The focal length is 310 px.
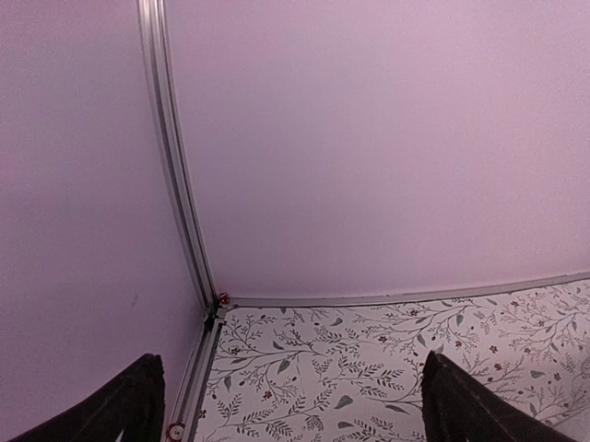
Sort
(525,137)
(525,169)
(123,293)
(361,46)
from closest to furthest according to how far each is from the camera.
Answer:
(123,293), (361,46), (525,137), (525,169)

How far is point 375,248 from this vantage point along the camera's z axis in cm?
56.7

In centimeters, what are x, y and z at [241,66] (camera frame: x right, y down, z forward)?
(-7.6, -22.3, 42.6)

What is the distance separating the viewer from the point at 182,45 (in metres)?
0.410

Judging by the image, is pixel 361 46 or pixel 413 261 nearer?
pixel 361 46

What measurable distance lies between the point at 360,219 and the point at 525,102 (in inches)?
14.59

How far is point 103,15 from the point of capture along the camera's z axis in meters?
0.279

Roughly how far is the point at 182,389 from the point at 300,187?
414mm

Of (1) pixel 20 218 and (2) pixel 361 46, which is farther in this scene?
(2) pixel 361 46

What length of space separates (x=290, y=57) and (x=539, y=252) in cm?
65.9

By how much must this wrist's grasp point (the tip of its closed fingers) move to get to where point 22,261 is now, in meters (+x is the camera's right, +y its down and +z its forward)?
(-0.232, -0.014, 0.105)

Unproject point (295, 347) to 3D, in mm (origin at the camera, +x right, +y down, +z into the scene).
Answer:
(6, 227, 515)

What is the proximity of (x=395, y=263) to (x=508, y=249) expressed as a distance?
0.854ft

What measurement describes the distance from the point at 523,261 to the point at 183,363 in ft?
2.422

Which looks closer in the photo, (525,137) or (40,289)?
(40,289)

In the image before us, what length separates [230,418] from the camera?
15.61 inches

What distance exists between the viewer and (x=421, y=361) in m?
0.461

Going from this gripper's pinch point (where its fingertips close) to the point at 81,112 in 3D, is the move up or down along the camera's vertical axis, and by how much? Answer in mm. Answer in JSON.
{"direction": "up", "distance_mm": 164}

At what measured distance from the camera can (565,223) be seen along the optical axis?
0.518m

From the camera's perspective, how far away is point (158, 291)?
0.452 metres

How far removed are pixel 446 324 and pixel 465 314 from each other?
52 mm

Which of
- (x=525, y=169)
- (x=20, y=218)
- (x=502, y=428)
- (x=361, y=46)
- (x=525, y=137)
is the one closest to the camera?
(x=502, y=428)

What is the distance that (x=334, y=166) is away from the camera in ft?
1.626

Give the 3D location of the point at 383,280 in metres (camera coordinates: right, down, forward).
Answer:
(0.182, 0.127, 0.603)

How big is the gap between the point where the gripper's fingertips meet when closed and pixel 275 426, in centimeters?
38.6

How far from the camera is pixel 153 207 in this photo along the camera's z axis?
449 mm

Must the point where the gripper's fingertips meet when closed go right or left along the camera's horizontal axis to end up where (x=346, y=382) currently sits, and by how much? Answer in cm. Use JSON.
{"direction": "right", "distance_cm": 8.5}
